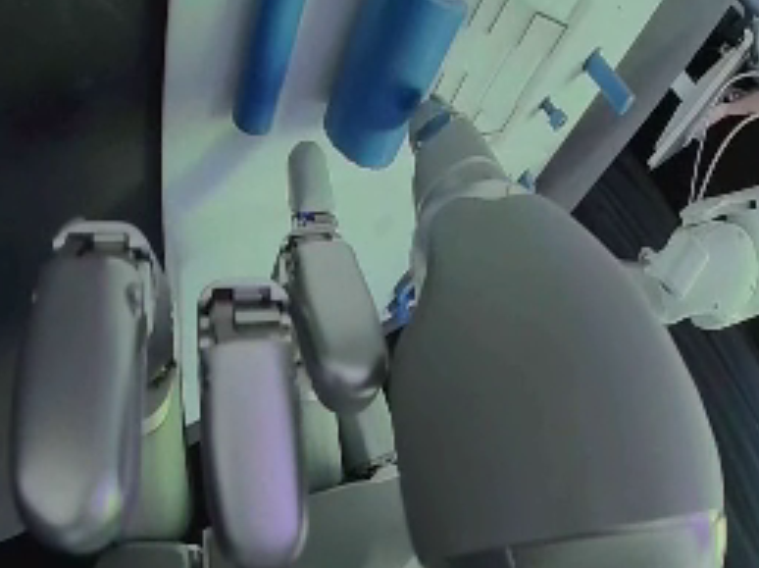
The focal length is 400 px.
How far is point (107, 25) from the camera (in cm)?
8.3
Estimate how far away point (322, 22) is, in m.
0.12
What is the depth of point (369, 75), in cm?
12.5
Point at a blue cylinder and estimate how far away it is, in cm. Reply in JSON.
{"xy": [407, 25], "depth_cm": 11.3}
